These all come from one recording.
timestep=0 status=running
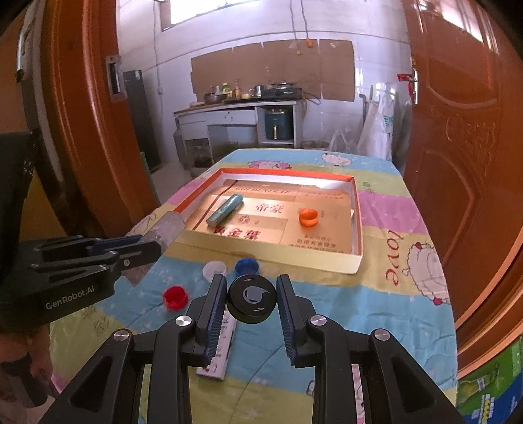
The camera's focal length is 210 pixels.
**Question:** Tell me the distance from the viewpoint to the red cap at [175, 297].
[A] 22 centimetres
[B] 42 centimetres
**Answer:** A

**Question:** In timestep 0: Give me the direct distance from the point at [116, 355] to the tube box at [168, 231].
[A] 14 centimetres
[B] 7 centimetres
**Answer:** A

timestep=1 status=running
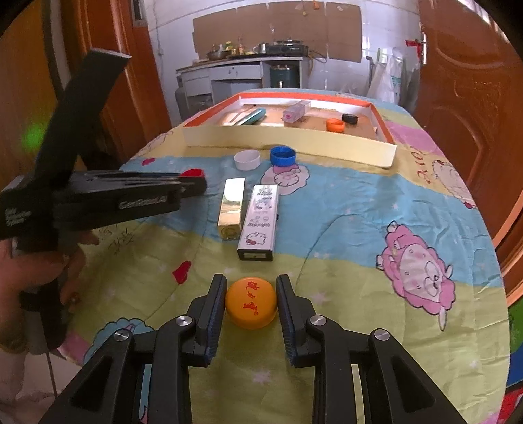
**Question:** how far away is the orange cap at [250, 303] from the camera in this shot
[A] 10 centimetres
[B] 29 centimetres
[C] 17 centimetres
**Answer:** A

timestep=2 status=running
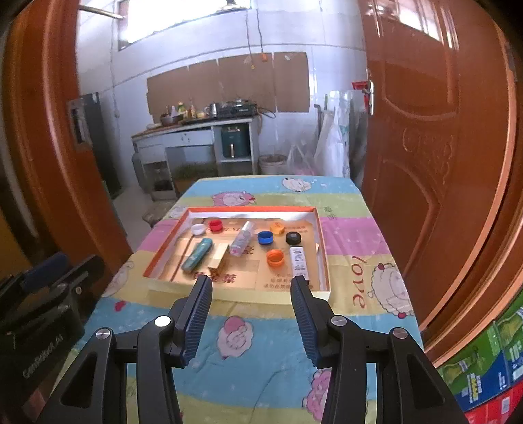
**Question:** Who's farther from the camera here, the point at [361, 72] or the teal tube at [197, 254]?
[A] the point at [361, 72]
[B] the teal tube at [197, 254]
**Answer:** A

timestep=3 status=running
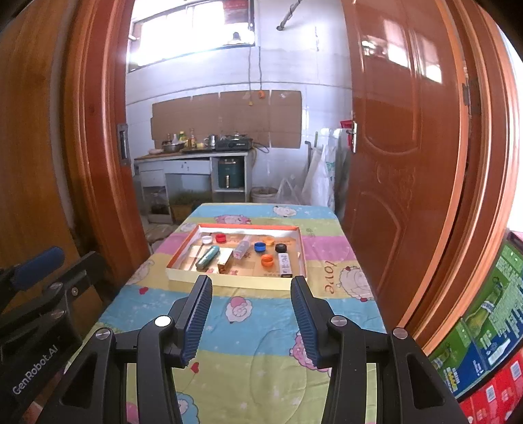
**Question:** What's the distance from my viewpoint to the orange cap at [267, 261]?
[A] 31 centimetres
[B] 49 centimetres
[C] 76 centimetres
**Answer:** B

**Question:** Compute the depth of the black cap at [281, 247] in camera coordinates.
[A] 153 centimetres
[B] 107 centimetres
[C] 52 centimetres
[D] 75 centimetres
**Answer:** C

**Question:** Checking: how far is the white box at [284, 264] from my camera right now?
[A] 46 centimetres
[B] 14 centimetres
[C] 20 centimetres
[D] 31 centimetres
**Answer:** A

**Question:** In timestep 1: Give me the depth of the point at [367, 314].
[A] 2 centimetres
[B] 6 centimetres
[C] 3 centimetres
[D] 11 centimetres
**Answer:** D

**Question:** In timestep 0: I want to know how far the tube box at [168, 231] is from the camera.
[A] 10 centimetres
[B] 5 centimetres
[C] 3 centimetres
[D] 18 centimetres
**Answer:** D

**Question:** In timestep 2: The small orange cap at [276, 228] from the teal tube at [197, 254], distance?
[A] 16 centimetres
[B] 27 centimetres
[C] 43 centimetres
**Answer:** A

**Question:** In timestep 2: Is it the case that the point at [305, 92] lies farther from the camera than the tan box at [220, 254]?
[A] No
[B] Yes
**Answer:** B

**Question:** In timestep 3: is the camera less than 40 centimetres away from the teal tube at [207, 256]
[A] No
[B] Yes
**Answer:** A

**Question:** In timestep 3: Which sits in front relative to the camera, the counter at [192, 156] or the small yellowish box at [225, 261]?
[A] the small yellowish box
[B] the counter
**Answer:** A

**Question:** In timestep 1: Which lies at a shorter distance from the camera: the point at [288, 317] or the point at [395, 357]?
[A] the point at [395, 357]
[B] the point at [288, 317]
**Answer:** A

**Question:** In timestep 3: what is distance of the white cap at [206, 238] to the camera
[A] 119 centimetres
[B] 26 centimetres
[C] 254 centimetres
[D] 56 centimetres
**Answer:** D

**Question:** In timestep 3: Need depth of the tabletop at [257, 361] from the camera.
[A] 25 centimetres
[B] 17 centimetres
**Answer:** A

